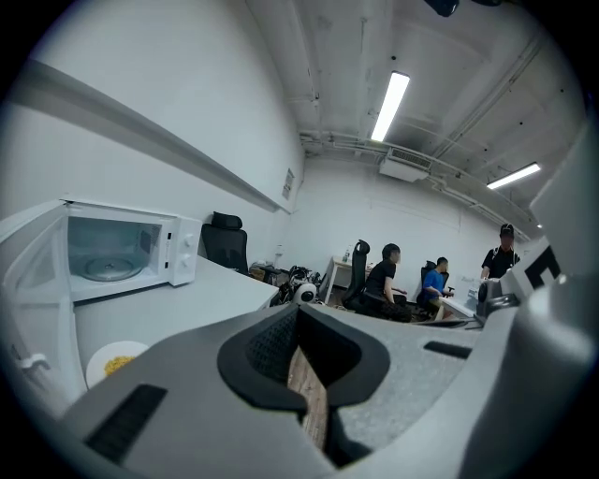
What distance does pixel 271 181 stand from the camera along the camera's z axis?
2.059m

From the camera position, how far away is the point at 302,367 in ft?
2.970

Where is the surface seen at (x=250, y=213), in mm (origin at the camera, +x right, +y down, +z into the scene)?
(-695, -331, 1938)

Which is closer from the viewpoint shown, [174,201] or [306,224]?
[174,201]

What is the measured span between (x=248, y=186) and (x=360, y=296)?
6.227 ft

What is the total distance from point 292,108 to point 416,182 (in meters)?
3.229

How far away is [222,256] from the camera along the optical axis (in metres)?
1.238

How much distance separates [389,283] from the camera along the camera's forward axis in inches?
53.23

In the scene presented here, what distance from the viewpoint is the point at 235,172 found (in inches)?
50.42

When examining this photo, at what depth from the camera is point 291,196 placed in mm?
3049

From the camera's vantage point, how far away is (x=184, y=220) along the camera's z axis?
392 millimetres

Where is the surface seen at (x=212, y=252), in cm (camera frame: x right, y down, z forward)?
(-78.9, 13.9, 117.3)

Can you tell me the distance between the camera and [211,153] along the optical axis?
94.3 centimetres

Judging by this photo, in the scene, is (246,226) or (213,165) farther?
(246,226)

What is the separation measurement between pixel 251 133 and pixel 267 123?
368 mm

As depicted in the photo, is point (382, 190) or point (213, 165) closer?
point (213, 165)

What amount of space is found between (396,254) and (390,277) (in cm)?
32.9

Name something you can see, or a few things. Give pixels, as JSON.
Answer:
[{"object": "microwave", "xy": [122, 251]}]
